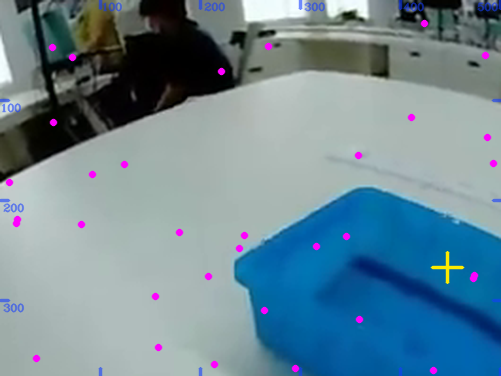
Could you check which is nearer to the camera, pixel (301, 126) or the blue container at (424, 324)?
The blue container at (424, 324).
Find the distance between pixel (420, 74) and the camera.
About 2.42 metres.
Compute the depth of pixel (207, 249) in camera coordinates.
About 0.31 metres.
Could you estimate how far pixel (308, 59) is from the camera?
About 3.16 metres.
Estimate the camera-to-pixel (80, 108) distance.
About 2.14 metres.
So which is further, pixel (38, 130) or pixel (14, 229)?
Pixel (38, 130).
